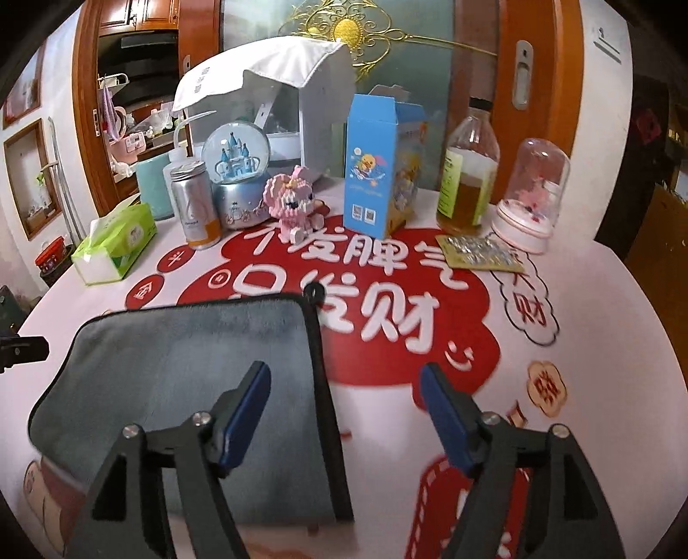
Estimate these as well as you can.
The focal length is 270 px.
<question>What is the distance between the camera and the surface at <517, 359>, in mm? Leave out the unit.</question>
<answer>198</answer>
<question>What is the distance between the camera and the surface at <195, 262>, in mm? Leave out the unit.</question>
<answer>293</answer>
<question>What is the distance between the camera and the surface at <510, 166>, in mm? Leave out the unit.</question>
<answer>418</answer>
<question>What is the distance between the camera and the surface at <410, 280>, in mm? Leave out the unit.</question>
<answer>273</answer>
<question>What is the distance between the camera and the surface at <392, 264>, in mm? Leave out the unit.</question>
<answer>294</answer>
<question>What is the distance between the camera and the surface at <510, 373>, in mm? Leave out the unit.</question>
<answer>188</answer>
